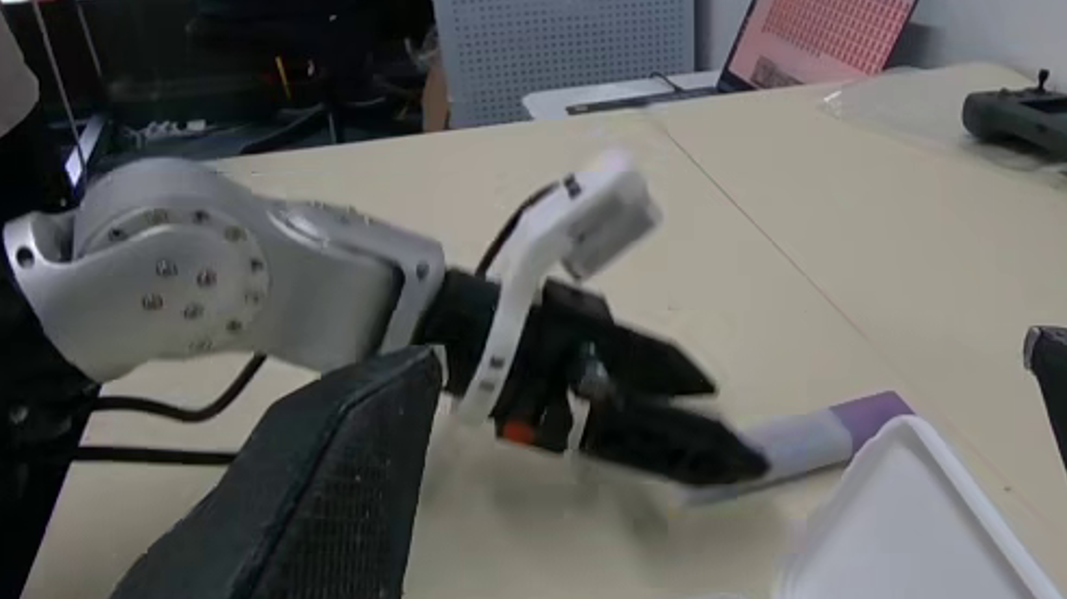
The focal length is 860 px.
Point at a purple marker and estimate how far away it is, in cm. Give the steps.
Location: (820, 439)
Edges: (788, 417), (805, 473)
Span in the image = √((805 - 788)² + (473 - 417)²) = 59 px
Real span ≈ 2.6 cm
Distance = focal length · real span / span in the image = 860 · 2.6 / 59 = 37.9 cm
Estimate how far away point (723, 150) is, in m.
0.715
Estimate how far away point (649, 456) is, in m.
0.328
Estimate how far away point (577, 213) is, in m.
0.290
